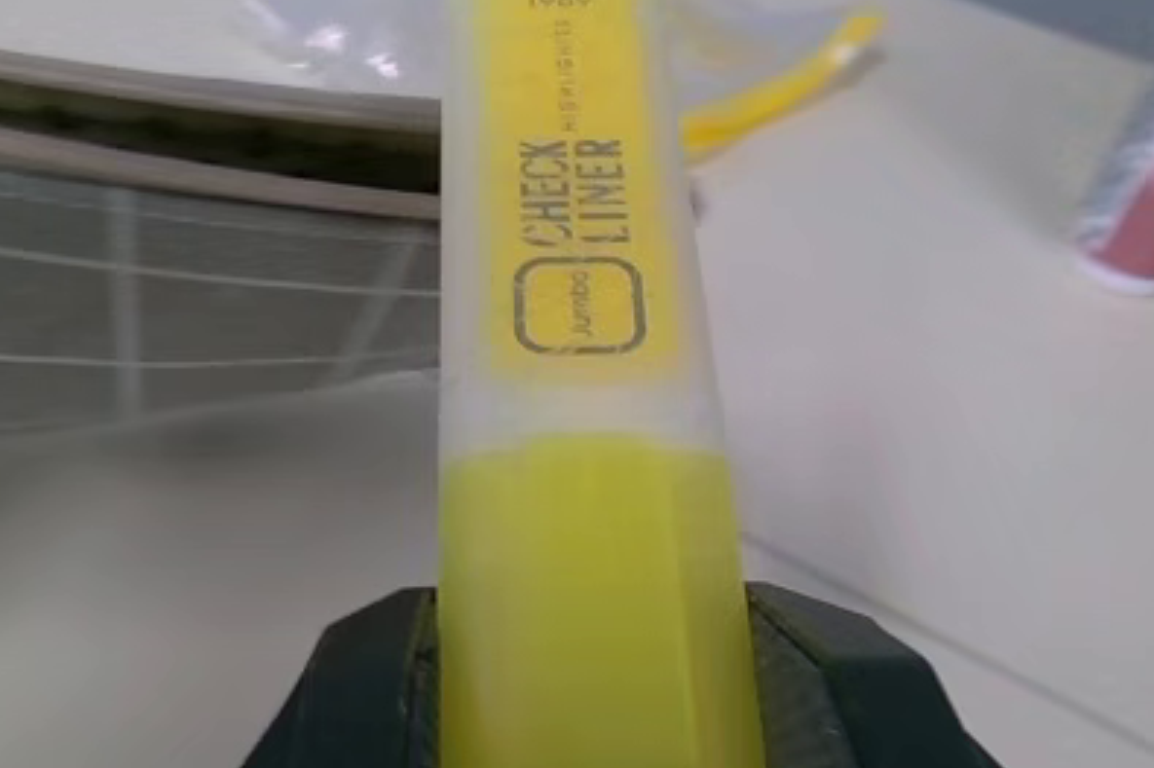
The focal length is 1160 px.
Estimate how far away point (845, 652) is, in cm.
7.9
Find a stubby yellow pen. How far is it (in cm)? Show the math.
Pixel: (585, 419)
Opposite edges: (442, 410), (717, 406)
Size in pixels = sqrt((717 - 442)^2 + (410 - 406)^2) = 275 px
True size: about 2.5 cm
Depth = focal length * true size / size in pixels = 1160 * 2.5 / 275 = 10.5 cm
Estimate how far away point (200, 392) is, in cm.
21.3
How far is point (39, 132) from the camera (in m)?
0.15
